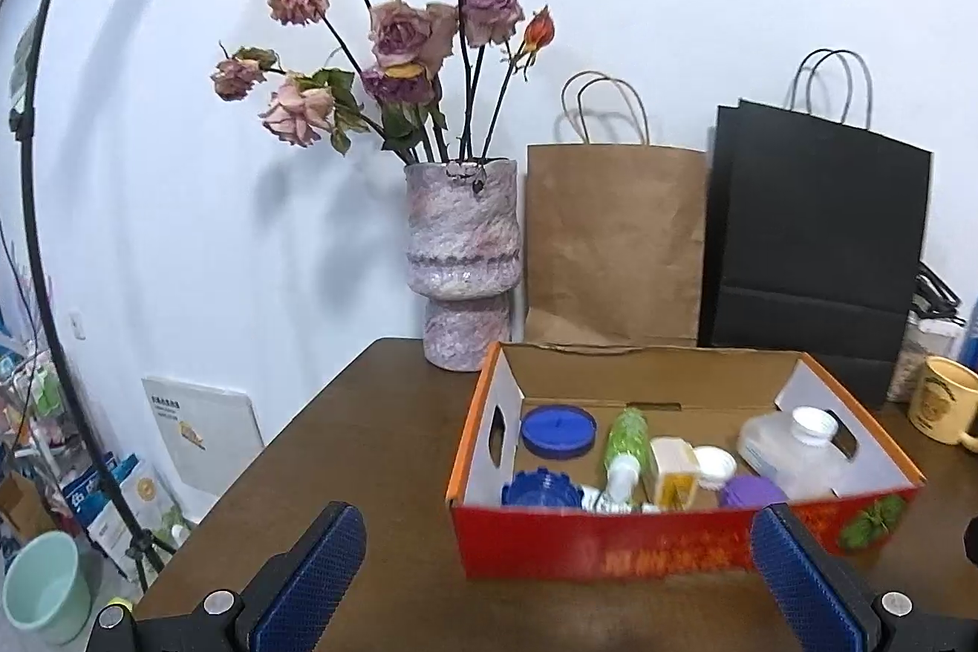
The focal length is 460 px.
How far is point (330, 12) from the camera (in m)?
0.420
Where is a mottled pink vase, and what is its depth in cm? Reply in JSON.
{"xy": [463, 220], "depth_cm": 43.2}
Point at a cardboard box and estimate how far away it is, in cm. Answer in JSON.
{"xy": [693, 393], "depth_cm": 45.8}
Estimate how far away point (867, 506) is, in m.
0.245
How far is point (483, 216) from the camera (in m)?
0.438
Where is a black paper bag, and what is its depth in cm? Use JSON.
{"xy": [826, 213], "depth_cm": 39.7}
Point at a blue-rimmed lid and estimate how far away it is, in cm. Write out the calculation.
Pixel: (553, 431)
Opposite edges: (520, 432), (595, 432)
Apparent span = 595 − 520 = 75 px
Physical span ≈ 6.5 cm
Distance = focal length × physical span ÷ apparent span = 460 × 6.5 ÷ 75 = 39.9 cm
